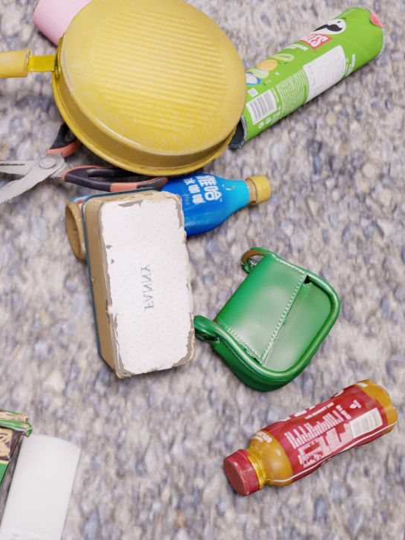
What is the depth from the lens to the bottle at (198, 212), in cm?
71.6
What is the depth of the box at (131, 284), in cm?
64.9
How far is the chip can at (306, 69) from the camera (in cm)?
79.9
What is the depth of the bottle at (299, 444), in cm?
67.1
